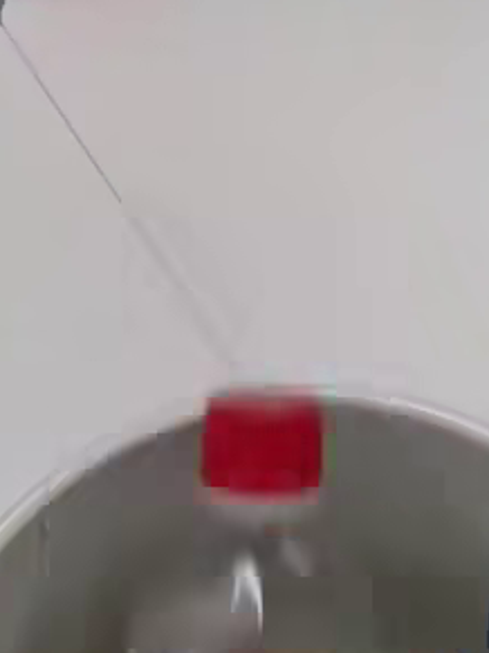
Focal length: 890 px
sensor-to-pixel (485, 102) distance (mm): 608
depth of pixel (68, 97) (mm): 636
depth offset pixel (393, 48) relative to pixel (115, 598) (mm): 353
viewer distance to pixel (124, 196) (mm): 583
line length pixel (133, 649) to pixel (68, 97) (mm): 441
sensor-to-pixel (133, 649) distance (mm): 304
